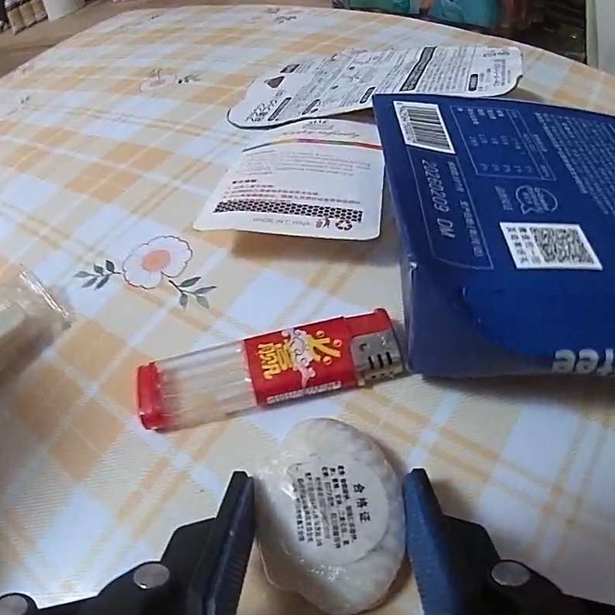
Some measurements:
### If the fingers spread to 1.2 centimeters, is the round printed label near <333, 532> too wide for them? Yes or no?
Yes

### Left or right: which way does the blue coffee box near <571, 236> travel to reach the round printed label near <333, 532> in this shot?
Left

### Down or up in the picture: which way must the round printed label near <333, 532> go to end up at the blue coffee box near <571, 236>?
Up

